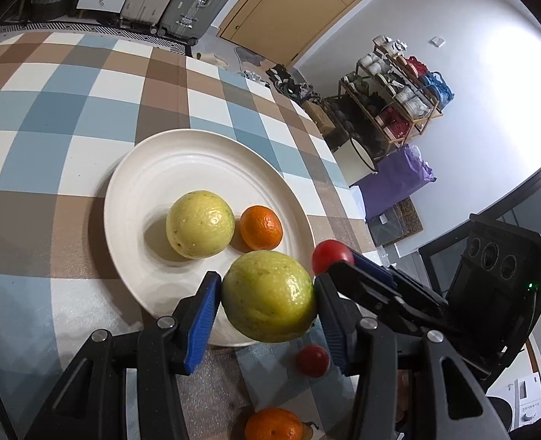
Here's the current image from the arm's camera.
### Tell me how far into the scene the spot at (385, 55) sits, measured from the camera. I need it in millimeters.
1511 mm

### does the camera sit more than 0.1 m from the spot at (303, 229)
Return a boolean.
true

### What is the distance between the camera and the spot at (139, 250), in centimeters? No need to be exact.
18 cm

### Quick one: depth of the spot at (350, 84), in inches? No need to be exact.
69 in

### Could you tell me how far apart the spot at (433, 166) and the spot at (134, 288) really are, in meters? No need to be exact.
2.11 m

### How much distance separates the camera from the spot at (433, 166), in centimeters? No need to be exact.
158 cm

